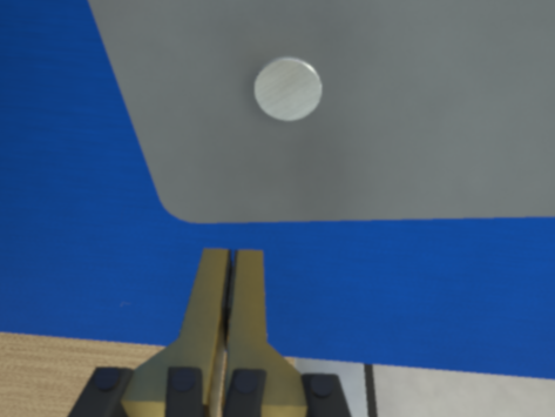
What distance separates the point at (353, 149) from the camera (centimeters)?
approximately 15.8 centimeters

I need the depth offset of the point at (421, 372) relative to the point at (41, 123), please. (Unit: centimeters)
approximately 134.4 centimeters

ok so the point at (112, 8) and the point at (543, 412), which one is further away from the camera in this shot
the point at (543, 412)

The point at (465, 392) and the coin at (288, 88): which one is nearer to the camera?
the coin at (288, 88)

Estimate how far from the lens the point at (259, 133) is. (Unit: centimeters)
approximately 15.6 centimeters

Calculate the distance from the point at (421, 372) to the point at (543, 412). (Unit: centimeters)
approximately 39.2 centimeters

